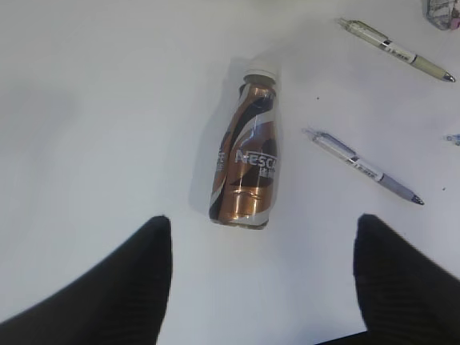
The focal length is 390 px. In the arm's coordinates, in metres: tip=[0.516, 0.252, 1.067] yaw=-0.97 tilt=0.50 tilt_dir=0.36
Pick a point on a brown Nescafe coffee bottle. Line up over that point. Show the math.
Brown Nescafe coffee bottle: pixel (242, 193)
Where the gripper would land: (226, 205)
Gap right in the picture ≈ 0.015 m
Gap up in the picture ≈ 0.011 m
Picture right, in the arm's axes = (cos(yaw), sin(yaw)) = (cos(-0.97), sin(-0.97)) = (0.565, -0.825)
Picture up, in the arm's axes = (-sin(yaw), cos(yaw)) = (0.825, 0.565)
Move = gap right * picture right + gap up * picture up = 0.015 * (0.565, -0.825) + 0.011 * (0.825, 0.565) = (0.018, -0.006) m
Goal = tip + move = (0.516, 0.252) + (0.018, -0.006) = (0.534, 0.246) m
Length of the move = sqrt(0.018^2 + (-0.006)^2) = 0.019 m
Already lined up (within 0.02 m)? 0.019 < 0.02, so yes
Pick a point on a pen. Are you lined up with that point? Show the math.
Pen: pixel (358, 28)
Where the gripper would land: (226, 205)
Gap right in the picture ≈ 0.145 m
Gap up in the picture ≈ 0.192 m
Picture right, in the arm's axes = (cos(yaw), sin(yaw)) = (cos(-0.97), sin(-0.97)) = (0.565, -0.825)
Picture up, in the arm's axes = (-sin(yaw), cos(yaw)) = (0.825, 0.565)
Move = gap right * picture right + gap up * picture up = 0.145 * (0.565, -0.825) + 0.192 * (0.825, 0.565) = (0.240, -0.011) m
Goal = tip + move = (0.516, 0.252) + (0.240, -0.011) = (0.756, 0.241) m
Length of the move = sqrt(0.240^2 + (-0.011)^2) = 0.240 m
Lined up (within 0.02 m)? 0.240 >= 0.02, so no
